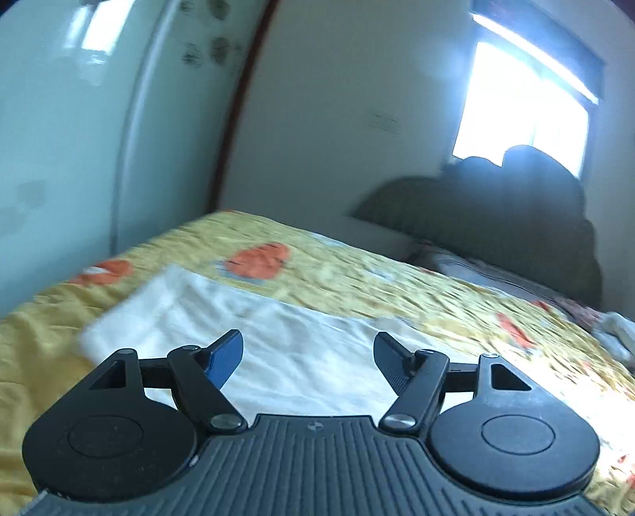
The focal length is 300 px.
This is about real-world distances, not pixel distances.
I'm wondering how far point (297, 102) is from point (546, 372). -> My estimate is 148 centimetres.
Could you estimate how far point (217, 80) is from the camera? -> Its depth is about 107 centimetres.
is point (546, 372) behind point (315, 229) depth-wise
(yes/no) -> No
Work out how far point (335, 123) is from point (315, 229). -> It comes to 55 centimetres.
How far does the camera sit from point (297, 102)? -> 134 centimetres from the camera.
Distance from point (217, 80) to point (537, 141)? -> Approximately 178 centimetres.
